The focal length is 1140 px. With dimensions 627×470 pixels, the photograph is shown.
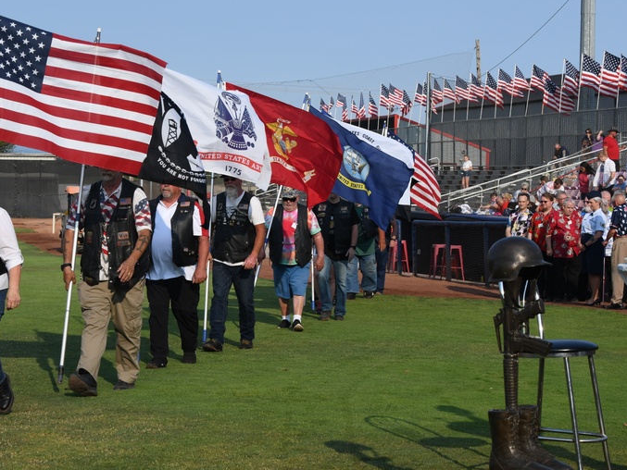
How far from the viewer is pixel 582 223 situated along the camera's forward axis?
1998 centimetres

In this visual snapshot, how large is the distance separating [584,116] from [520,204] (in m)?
17.4

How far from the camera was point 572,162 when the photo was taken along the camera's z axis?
34.6m

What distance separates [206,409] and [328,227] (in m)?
7.92

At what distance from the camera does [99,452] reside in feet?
24.1

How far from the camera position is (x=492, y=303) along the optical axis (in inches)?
752

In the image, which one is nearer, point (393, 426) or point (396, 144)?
point (393, 426)

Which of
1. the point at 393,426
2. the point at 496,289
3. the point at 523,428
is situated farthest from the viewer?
the point at 496,289

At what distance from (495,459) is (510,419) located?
0.67 ft

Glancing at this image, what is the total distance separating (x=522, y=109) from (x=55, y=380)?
125 feet

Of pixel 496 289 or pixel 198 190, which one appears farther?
pixel 496 289

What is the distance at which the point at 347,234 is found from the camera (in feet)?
54.2

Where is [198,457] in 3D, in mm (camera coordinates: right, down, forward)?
(-739, 1434, 7290)

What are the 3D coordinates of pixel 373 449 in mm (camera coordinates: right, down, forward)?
(405, 1441, 7650)

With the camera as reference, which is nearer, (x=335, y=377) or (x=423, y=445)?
(x=423, y=445)

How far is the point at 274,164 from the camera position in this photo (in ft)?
43.6

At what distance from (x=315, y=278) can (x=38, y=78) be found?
8.00 meters

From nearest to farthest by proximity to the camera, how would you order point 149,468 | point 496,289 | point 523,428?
point 523,428, point 149,468, point 496,289

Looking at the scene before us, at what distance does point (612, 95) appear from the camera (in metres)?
37.9

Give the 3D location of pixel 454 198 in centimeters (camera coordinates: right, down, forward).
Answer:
(431, -112, 3509)

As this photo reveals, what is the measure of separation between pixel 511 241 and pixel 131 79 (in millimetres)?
5671

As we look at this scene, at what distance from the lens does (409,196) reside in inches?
784

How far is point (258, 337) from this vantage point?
46.8 feet
